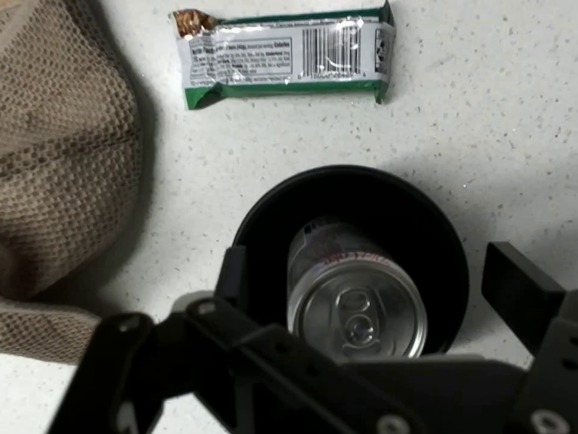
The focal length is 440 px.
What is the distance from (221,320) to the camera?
4.36 inches

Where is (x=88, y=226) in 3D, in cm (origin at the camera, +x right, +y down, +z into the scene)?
(-11.7, 0.6, 25.7)

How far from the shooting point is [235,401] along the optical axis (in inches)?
3.97

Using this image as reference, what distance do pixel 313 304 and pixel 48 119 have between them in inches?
8.44

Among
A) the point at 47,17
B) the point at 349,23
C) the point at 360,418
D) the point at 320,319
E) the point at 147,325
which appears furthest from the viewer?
the point at 47,17

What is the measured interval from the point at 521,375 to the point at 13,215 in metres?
0.260

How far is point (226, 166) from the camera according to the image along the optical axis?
0.932ft

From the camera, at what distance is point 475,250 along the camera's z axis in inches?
10.65

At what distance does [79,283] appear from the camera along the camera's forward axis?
309 mm

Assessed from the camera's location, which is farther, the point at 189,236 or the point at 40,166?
the point at 189,236

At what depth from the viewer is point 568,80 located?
0.818 feet

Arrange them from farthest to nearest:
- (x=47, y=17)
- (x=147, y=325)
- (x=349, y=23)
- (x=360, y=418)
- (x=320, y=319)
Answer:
(x=47, y=17)
(x=349, y=23)
(x=320, y=319)
(x=147, y=325)
(x=360, y=418)

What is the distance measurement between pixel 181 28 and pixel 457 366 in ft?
0.809

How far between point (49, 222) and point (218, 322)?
0.185 meters

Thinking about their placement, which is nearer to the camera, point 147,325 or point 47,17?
point 147,325

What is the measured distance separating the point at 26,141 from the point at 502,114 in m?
0.275

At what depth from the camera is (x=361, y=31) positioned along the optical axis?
0.801ft

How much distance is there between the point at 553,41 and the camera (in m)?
0.248

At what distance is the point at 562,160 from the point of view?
0.255m

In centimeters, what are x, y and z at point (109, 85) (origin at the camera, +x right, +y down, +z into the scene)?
(-10.8, -7.9, 26.4)

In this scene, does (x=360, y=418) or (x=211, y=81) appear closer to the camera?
(x=360, y=418)

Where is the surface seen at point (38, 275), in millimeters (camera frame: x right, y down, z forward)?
(-144, 34, 253)

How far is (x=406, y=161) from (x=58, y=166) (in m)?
0.203
